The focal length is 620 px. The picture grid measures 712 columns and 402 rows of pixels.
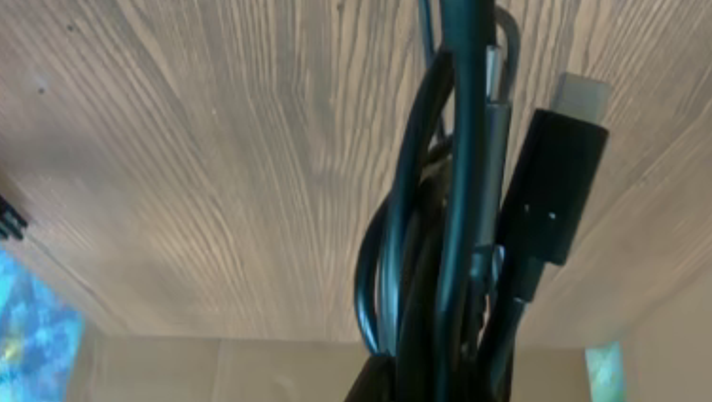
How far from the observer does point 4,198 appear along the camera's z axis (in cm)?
62.1

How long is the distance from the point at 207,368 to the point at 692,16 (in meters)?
0.874

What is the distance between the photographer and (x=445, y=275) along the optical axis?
0.094m

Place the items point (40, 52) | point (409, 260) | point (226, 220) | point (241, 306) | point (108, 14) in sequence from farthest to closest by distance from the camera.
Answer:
1. point (241, 306)
2. point (226, 220)
3. point (40, 52)
4. point (108, 14)
5. point (409, 260)

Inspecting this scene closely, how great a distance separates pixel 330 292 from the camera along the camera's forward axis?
810mm

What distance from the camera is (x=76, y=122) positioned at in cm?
50.0

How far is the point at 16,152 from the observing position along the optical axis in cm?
54.4

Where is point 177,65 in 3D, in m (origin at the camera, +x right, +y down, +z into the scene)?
(-0.119, -0.092, 0.430)

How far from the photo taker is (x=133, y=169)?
1.830 feet

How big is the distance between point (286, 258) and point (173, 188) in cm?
17.8

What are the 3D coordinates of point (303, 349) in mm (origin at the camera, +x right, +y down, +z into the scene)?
(-79, 238, 1022)

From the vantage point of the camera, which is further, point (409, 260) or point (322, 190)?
point (322, 190)

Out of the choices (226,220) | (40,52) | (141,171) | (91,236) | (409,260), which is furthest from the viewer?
(91,236)

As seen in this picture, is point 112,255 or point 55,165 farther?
point 112,255

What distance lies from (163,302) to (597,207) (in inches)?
23.15

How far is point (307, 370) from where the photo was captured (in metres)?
1.008

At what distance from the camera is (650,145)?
47.3 cm

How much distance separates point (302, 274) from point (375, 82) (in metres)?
0.378

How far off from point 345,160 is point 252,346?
587mm

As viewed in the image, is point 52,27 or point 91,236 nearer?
point 52,27

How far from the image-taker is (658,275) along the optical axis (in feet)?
2.341

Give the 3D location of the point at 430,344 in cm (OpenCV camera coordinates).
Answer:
(1.2, 2.2, 9.4)

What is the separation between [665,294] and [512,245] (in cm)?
76.6
